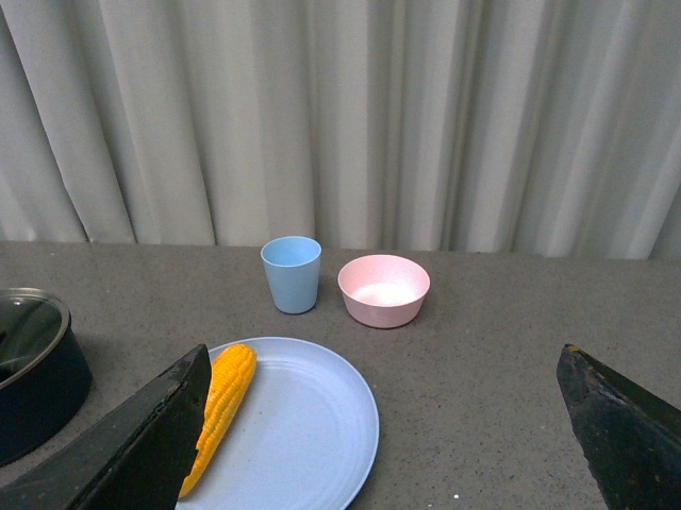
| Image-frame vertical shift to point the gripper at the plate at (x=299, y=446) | down |
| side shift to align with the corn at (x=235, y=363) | left 11.6 cm |
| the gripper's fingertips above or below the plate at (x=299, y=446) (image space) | above |
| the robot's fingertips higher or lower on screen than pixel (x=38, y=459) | higher |
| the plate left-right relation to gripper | left |
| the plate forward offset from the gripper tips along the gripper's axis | 17.5 cm |
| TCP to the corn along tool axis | 24.3 cm |
